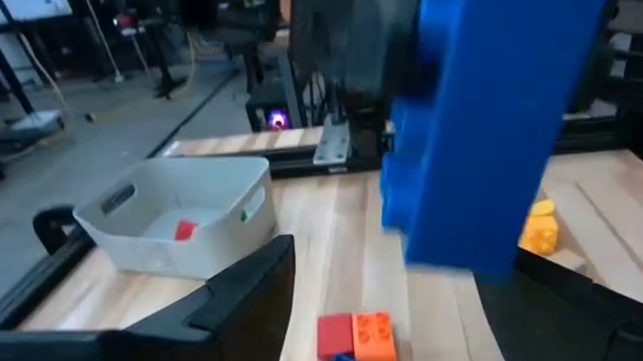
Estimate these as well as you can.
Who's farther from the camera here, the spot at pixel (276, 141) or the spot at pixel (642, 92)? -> The spot at pixel (276, 141) is deeper.
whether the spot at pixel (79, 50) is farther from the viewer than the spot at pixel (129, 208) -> Yes.
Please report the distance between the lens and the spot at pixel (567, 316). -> Looks like 0.064 m.
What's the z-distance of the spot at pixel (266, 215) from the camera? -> Approximately 0.471 m.
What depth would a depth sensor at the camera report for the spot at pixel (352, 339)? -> About 0.310 m.
